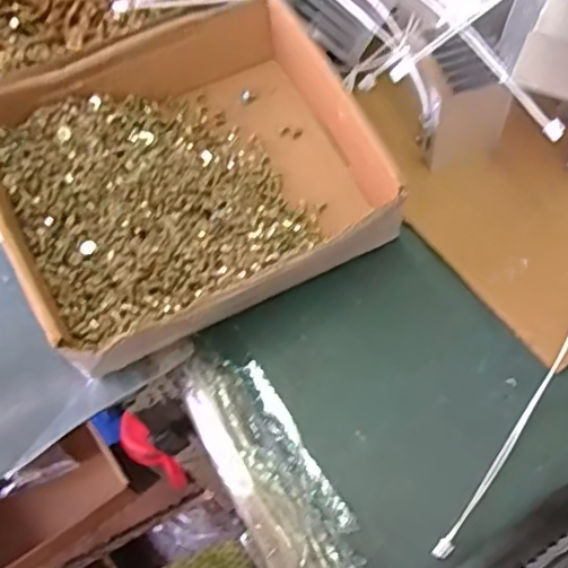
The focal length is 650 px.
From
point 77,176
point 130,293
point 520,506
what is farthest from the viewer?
point 77,176

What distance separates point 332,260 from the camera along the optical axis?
0.392 m

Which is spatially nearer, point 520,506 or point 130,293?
point 520,506

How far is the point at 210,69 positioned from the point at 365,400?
0.251 metres

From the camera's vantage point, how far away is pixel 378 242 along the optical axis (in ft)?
1.352

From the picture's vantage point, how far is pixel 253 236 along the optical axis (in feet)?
1.345

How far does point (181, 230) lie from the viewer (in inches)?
15.99

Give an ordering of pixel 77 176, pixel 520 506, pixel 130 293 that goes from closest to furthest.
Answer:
pixel 520 506 < pixel 130 293 < pixel 77 176

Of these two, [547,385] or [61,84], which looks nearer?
[547,385]

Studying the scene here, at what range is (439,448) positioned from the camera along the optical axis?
36.7 centimetres

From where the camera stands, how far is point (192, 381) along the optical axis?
39.5 centimetres

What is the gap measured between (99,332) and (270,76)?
223mm

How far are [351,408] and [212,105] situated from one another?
0.759ft

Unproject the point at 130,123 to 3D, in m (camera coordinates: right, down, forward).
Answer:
(-0.096, -0.101, 0.449)

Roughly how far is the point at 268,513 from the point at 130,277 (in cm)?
15.4

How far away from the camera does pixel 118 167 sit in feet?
1.402

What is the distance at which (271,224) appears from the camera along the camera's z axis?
422mm

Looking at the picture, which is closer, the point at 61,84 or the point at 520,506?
the point at 520,506

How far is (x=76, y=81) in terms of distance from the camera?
0.446 meters

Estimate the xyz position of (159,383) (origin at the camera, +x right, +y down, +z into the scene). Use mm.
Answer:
(-83, 69, 450)

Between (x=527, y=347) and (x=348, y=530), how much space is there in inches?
6.17

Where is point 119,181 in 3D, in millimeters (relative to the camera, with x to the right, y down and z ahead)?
(-98, -60, 421)

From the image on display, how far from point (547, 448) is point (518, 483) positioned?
2.8cm
